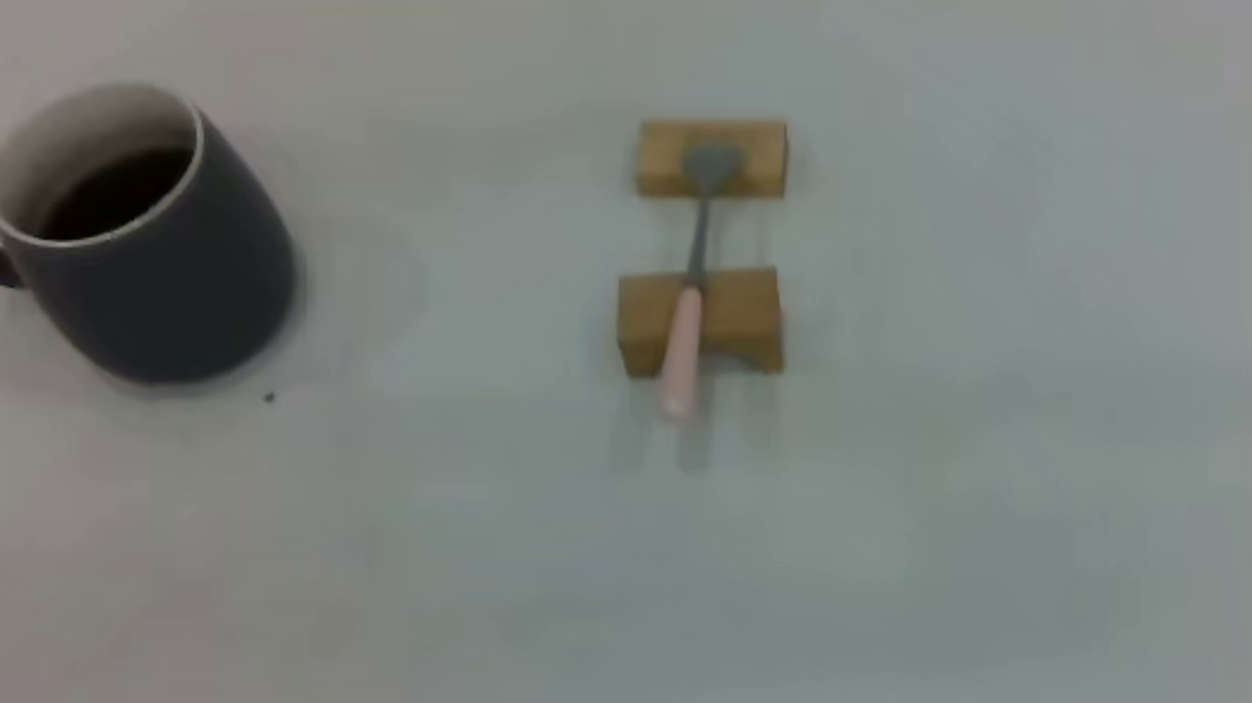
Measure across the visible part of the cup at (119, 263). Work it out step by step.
True size ~ 9.3 cm
Opposite edges: (63, 331), (222, 139)
Apparent size = sqrt((222 - 63)**2 + (331 - 139)**2) = 249 px
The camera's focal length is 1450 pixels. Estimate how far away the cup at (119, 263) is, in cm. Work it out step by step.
Depth = focal length * true size / apparent size = 1450 * 9.3 / 249 = 54.2 cm
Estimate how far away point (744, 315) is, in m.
0.539
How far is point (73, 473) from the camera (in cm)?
56.0
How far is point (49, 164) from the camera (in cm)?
53.8
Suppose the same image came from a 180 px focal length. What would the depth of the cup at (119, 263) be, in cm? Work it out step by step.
Depth = focal length * true size / apparent size = 180 * 9.3 / 249 = 6.7 cm
